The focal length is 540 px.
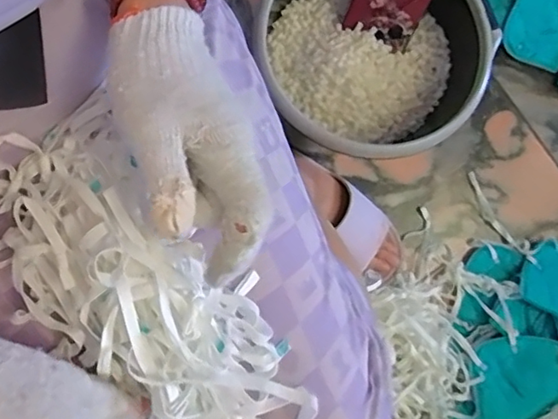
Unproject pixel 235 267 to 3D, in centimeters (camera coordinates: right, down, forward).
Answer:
(-2.4, 2.9, 29.1)

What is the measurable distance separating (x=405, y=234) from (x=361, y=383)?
0.46 meters

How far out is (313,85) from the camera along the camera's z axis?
0.61 metres

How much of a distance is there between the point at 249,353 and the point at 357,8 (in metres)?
0.43

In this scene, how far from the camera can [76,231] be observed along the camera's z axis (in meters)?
0.33

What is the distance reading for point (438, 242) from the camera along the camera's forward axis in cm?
82.6

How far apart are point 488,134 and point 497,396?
364 mm

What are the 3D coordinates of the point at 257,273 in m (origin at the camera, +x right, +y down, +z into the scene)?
(-0.016, 0.040, 0.361)

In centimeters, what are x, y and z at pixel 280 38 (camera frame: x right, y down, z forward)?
(0.1, -20.9, 63.5)

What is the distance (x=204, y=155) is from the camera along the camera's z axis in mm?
282

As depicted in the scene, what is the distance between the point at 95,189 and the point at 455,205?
63.6 cm

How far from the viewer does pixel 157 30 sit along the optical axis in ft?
0.89

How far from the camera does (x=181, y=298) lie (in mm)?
325

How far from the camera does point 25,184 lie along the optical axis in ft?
1.17

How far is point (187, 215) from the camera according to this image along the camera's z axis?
27.7 cm

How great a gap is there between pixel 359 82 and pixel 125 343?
408mm

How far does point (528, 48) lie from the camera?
0.85 metres

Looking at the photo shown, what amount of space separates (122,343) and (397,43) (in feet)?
1.51
